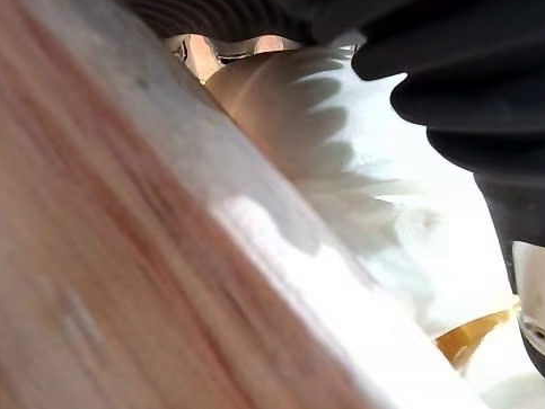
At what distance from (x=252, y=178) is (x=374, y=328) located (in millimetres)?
34

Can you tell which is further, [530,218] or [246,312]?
[530,218]

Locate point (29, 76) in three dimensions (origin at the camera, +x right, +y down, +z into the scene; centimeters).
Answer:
(-4.3, -2.2, 6.3)

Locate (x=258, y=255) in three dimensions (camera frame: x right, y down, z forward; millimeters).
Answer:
(-2, 8, 53)

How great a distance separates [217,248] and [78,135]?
0.108ft

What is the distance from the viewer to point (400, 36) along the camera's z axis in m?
0.059

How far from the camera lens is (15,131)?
6.3 cm

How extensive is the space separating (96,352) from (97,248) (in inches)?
0.67

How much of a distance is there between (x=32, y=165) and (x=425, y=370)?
0.079 metres

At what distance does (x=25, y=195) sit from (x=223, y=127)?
0.037 meters

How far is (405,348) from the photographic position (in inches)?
2.31

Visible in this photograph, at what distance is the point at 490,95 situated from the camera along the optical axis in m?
0.056

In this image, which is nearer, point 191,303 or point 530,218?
point 191,303

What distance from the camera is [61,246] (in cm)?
6.1

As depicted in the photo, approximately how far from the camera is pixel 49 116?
2.45 inches

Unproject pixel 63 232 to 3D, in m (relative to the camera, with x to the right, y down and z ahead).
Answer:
(-0.037, 0.005, 0.061)

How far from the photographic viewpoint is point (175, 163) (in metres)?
0.056

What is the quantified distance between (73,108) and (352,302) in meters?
0.060

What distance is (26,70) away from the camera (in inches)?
2.47

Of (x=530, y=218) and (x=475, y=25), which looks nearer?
(x=475, y=25)

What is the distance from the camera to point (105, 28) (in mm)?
64
